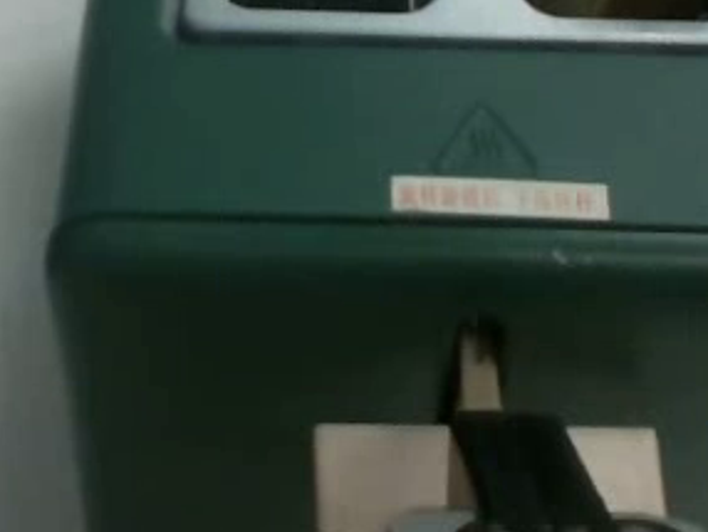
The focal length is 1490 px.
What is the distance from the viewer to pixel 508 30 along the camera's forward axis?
22.8 centimetres

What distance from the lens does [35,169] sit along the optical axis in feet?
1.322

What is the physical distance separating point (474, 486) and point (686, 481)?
4.06 inches

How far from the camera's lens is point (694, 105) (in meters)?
0.222

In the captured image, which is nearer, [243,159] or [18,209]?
[243,159]

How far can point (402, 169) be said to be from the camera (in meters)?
0.212

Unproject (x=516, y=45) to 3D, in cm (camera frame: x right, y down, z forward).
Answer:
(2.4, -3.3, 22.8)

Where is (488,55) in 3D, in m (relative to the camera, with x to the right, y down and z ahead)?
(0.020, -0.032, 0.225)

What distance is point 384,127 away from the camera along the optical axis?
216 millimetres

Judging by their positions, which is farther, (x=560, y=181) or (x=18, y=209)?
(x=18, y=209)

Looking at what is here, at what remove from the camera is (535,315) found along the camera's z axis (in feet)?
0.695

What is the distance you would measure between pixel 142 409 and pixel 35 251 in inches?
6.47

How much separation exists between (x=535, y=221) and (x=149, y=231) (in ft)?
0.175

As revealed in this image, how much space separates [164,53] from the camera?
8.76 inches

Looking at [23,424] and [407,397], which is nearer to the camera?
[407,397]

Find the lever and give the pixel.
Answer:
(365, 483)

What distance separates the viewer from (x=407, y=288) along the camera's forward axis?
0.679ft

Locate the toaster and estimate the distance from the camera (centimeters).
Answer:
(459,305), 21.0 centimeters
